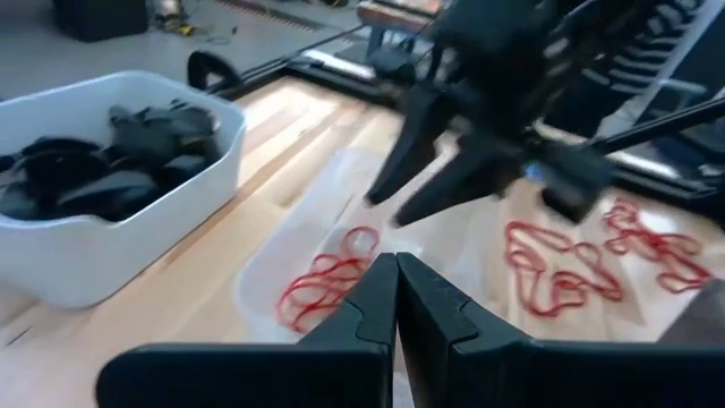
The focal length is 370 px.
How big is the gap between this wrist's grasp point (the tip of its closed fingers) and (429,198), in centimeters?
12.5

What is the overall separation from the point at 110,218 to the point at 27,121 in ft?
0.37

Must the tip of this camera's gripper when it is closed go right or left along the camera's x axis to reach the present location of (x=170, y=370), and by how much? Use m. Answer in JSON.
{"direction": "left", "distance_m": 0.029}

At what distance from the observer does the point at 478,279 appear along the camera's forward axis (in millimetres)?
342

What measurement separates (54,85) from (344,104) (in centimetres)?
248.4

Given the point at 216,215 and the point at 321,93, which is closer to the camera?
the point at 216,215

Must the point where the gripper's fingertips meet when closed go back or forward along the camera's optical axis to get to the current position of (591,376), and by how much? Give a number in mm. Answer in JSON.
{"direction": "back", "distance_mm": 74}

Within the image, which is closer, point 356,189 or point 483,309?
point 483,309

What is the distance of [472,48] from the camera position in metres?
0.20

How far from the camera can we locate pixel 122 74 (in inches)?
13.26

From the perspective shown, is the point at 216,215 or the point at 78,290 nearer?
the point at 78,290

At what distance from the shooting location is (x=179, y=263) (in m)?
0.28

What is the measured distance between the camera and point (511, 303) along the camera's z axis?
0.33 meters

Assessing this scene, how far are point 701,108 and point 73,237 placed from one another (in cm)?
69.4

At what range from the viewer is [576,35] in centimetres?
22.1

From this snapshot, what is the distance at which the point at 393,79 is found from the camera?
27.2 cm

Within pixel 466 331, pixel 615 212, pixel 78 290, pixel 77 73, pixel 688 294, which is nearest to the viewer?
pixel 466 331

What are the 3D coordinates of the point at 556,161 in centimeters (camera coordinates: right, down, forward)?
(10.6, -2.5, 20.2)

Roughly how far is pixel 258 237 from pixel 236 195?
64 millimetres

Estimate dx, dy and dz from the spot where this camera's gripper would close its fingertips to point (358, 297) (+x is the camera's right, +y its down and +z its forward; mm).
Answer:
(-11, -1, -35)

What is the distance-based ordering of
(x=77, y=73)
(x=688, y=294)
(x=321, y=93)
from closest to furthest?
1. (x=688, y=294)
2. (x=321, y=93)
3. (x=77, y=73)

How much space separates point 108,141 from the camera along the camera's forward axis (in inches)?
13.22

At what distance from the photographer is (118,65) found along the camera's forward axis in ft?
8.49

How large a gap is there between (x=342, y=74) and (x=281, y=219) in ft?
1.39

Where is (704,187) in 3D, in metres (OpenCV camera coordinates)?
(0.530, -0.030, 0.567)

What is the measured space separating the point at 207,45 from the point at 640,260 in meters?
3.67

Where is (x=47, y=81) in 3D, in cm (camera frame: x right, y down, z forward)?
(-192.7, -76.3, 219.8)
